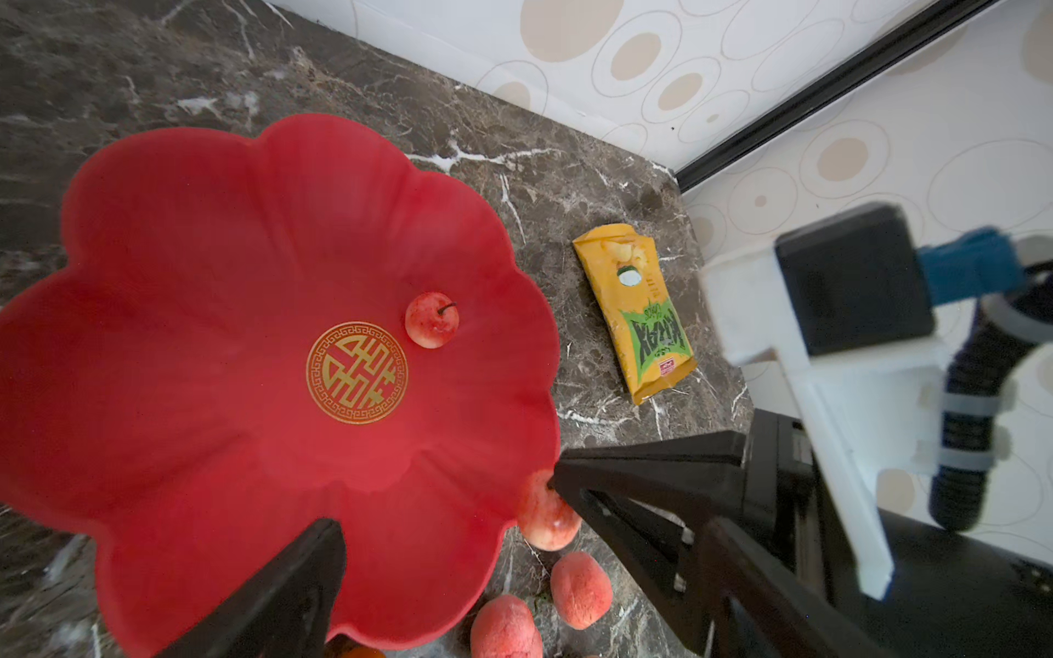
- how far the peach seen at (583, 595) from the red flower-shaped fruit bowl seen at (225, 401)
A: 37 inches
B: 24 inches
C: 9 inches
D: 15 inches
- C
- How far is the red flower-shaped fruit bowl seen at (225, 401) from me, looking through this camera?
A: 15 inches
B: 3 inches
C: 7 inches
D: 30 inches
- C
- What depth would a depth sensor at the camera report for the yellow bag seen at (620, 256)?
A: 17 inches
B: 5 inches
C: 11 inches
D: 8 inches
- A
